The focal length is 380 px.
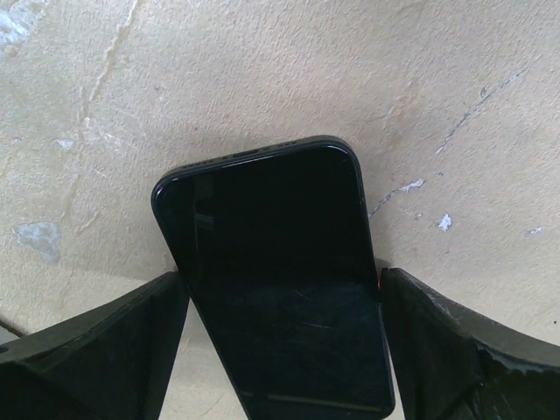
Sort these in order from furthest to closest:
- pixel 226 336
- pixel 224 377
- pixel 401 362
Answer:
1. pixel 224 377
2. pixel 226 336
3. pixel 401 362

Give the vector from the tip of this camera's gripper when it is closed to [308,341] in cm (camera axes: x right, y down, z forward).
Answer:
(1.0, 2.9, 0.9)

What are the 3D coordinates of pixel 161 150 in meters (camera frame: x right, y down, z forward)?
(-0.039, -0.020, 0.127)

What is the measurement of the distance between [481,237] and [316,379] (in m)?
0.09

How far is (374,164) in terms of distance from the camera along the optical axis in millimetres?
128

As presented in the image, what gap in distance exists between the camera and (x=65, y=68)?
11.5 centimetres

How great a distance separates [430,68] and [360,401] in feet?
0.48

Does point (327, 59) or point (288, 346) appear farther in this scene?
point (288, 346)

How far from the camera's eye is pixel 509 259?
146 millimetres

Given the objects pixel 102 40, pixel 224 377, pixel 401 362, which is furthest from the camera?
pixel 224 377

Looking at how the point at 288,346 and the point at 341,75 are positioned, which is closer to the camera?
the point at 341,75

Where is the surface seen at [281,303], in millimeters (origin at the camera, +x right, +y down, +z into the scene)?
(1, 37, 148)

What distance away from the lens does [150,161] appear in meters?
0.13

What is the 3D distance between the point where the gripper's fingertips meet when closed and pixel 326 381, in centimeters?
5.8

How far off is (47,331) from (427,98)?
122 mm

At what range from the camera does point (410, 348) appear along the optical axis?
12.2 cm

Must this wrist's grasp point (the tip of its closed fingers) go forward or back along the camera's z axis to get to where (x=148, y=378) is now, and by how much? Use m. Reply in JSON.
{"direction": "back", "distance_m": 0.034}

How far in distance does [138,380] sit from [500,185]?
135 mm

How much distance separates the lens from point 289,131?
0.12m

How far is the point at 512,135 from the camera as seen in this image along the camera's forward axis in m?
0.12

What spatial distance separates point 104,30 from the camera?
11.0 centimetres

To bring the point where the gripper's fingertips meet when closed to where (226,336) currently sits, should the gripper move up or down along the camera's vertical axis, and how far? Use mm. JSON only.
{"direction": "down", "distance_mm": 26}

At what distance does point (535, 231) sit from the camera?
0.458 ft

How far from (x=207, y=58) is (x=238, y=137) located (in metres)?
0.03

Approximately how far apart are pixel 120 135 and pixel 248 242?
0.06 meters

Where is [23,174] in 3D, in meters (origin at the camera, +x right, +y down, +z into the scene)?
(-0.086, -0.012, 0.132)

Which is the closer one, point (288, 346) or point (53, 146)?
point (53, 146)
